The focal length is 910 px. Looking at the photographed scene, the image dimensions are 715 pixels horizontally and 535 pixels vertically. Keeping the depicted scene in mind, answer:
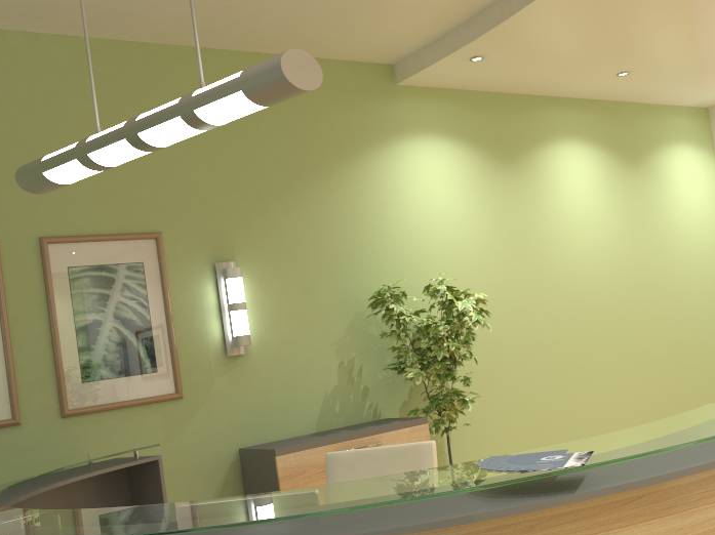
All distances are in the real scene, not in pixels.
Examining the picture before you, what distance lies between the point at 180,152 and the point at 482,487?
162 inches

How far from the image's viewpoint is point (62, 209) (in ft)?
17.2

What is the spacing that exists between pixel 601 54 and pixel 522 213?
1.37 meters

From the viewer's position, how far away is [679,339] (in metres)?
8.13

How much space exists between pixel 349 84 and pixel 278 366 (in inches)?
81.8

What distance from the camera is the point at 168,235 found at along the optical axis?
5.56 metres

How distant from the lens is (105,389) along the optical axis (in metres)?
5.21

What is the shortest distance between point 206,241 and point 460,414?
7.43 feet

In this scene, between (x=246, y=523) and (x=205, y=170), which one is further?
(x=205, y=170)

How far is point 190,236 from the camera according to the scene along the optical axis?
5636 millimetres

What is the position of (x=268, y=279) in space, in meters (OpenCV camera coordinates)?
(-0.57, 0.08, 5.89)

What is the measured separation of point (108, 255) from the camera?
17.5 feet

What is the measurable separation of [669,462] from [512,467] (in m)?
0.42

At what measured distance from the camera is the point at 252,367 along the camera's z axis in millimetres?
5730

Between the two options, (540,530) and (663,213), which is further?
(663,213)

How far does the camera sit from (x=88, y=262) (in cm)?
527

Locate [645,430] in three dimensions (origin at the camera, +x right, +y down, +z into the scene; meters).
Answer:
(0.79, 0.45, 2.45)

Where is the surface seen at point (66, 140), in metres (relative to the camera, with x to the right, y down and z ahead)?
(-1.65, -0.72, 5.31)

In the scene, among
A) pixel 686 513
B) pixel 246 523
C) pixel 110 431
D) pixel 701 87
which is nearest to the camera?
pixel 246 523

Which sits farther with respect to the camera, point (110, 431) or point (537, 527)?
point (110, 431)

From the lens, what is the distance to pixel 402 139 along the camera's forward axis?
6.67 metres

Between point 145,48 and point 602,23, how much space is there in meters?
2.91

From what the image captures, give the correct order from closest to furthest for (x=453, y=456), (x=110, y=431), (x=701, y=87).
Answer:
(x=110, y=431), (x=453, y=456), (x=701, y=87)
